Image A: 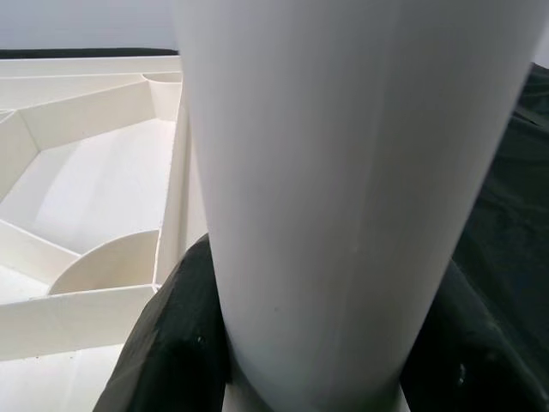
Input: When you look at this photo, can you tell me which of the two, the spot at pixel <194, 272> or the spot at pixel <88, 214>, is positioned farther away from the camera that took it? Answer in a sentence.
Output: When the spot at pixel <194, 272> and the spot at pixel <88, 214> are compared by camera distance, the farther is the spot at pixel <88, 214>.
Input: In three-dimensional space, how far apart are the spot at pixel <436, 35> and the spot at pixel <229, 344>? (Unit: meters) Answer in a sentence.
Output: Taking depth into account, the spot at pixel <436, 35> and the spot at pixel <229, 344> are 0.06 m apart.
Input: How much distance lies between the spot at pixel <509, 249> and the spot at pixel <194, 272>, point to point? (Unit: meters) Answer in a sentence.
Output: The spot at pixel <509, 249> and the spot at pixel <194, 272> sit about 0.25 m from each other.
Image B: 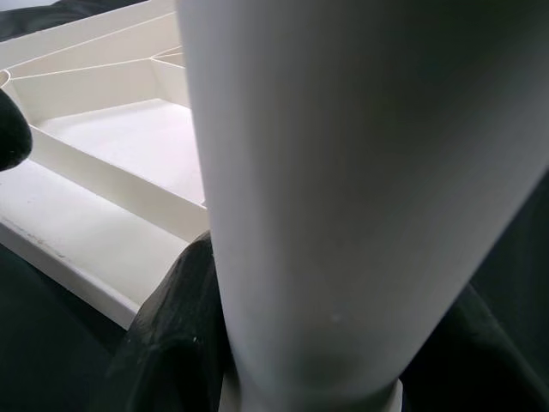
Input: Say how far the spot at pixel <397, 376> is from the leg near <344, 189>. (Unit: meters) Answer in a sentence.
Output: A string stretched from the spot at pixel <397, 376> to the leg near <344, 189> would measure 0.04 m.
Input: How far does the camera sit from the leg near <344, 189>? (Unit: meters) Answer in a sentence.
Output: The leg near <344, 189> appears at a camera distance of 0.05 m.
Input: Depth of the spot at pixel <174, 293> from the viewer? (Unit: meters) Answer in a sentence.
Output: The depth of the spot at pixel <174, 293> is 0.06 m.
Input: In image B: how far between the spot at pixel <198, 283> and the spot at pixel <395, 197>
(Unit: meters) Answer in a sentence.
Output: distance from the spot at pixel <198, 283> to the spot at pixel <395, 197> is roughly 0.04 m
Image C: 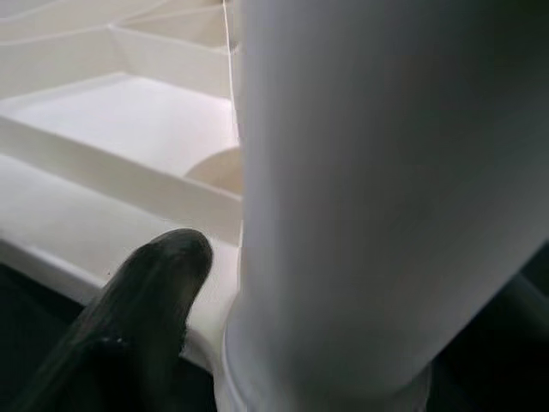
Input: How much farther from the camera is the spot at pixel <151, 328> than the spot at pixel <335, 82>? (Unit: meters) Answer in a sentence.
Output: The range offset of the spot at pixel <151, 328> beyond the spot at pixel <335, 82> is 0.02 m.
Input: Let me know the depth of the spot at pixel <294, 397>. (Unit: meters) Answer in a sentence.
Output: The depth of the spot at pixel <294, 397> is 0.07 m.
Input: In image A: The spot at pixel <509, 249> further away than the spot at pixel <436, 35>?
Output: yep
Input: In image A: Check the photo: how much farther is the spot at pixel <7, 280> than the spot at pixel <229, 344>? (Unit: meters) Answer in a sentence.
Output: The spot at pixel <7, 280> is more remote from the camera than the spot at pixel <229, 344> by 0.14 m.
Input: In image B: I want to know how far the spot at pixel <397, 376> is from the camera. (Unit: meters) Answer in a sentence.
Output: The distance between the lens and the spot at pixel <397, 376> is 0.06 m.
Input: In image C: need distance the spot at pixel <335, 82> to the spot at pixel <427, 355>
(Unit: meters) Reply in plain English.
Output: Straight-line distance, the spot at pixel <335, 82> to the spot at pixel <427, 355>: 0.05 m.
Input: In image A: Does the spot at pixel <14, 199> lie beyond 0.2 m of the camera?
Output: yep
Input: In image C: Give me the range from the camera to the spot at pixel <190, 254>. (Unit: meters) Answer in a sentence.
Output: In camera coordinates, the spot at pixel <190, 254> has a depth of 0.08 m.
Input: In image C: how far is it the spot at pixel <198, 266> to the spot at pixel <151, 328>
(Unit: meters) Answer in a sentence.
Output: Going straight from the spot at pixel <198, 266> to the spot at pixel <151, 328> covers 0.02 m.
